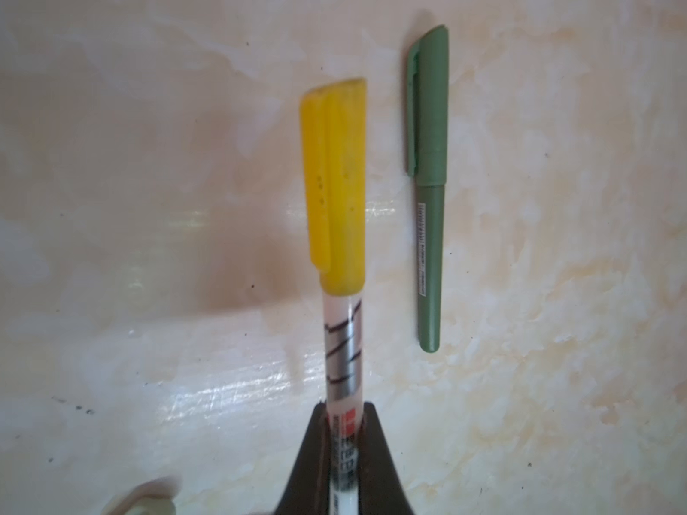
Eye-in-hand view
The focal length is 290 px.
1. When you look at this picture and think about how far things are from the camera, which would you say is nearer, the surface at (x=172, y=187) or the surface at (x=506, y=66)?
The surface at (x=172, y=187).
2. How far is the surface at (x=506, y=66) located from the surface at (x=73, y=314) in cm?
21 cm.
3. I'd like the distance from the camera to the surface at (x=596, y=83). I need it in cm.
16 cm.
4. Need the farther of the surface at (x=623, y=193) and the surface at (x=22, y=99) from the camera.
The surface at (x=623, y=193).
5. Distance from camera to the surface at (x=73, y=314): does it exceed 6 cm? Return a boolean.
True
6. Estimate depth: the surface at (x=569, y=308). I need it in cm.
20 cm.
